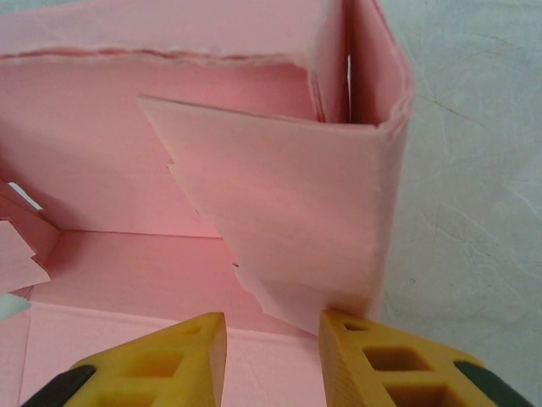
What's the extra depth of point (445,33) beyond the paper box at (288,220) in inches? Roughly is fine.
=> 3 inches behind.
How much distance separates the camera from point (306,354) in inches? Roughly is fine.
=> 5 inches or so.
Give me the range from the camera to point (515,237). I need it in inches. Roughly is fine.
=> 5 inches or so.
